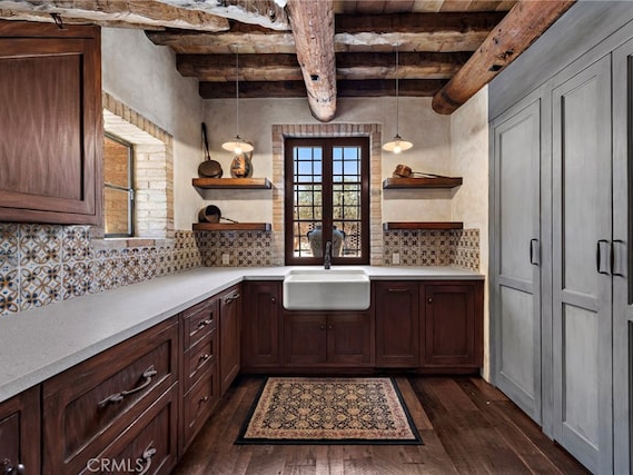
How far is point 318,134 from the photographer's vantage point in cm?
341

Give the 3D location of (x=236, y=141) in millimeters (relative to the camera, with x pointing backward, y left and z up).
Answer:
(-2924, 721, 865)

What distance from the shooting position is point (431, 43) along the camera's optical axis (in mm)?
2656

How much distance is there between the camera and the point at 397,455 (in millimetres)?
1752

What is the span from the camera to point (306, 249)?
138 inches

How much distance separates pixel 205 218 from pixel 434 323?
2403 millimetres

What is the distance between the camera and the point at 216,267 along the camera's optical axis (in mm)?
3282

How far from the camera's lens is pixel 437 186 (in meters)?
3.14

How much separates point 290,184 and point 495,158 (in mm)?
1969

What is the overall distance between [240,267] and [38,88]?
2.28 m

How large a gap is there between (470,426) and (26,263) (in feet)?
8.45

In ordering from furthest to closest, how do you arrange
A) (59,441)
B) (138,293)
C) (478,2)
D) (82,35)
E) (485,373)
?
1. (485,373)
2. (478,2)
3. (138,293)
4. (82,35)
5. (59,441)

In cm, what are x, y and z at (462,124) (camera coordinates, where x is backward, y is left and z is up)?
(-304, -140, 109)

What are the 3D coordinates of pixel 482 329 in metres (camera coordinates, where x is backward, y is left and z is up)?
(-2.64, -1.39, -0.77)

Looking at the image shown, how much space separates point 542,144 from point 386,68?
156cm

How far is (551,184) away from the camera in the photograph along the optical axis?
1820 mm

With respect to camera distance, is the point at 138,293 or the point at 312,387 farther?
the point at 312,387

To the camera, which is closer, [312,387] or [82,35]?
[82,35]

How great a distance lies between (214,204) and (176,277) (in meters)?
1.10

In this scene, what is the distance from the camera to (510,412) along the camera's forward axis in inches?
85.1

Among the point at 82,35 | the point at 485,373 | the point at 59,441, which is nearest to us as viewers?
the point at 59,441

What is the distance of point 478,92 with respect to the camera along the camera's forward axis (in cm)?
270

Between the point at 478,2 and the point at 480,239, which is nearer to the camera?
the point at 478,2
